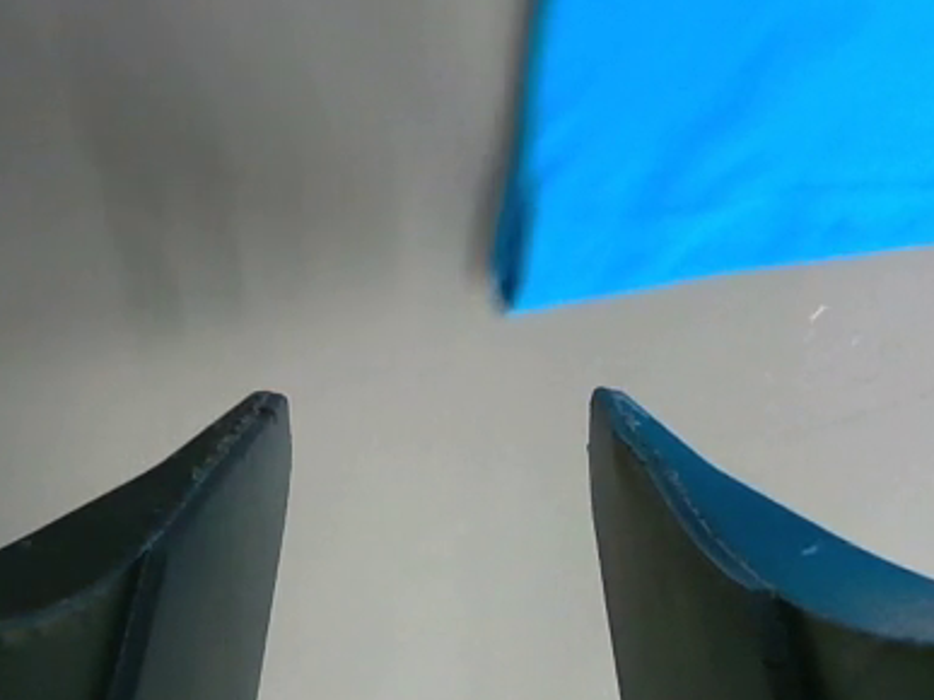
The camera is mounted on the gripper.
Which way should I jog the tool to line it up with the blue cloth at x=865, y=6, left or right?
Answer:
right
Compute the depth of the blue cloth at x=865, y=6 in camera coordinates.
Answer:
roughly 18.1 centimeters
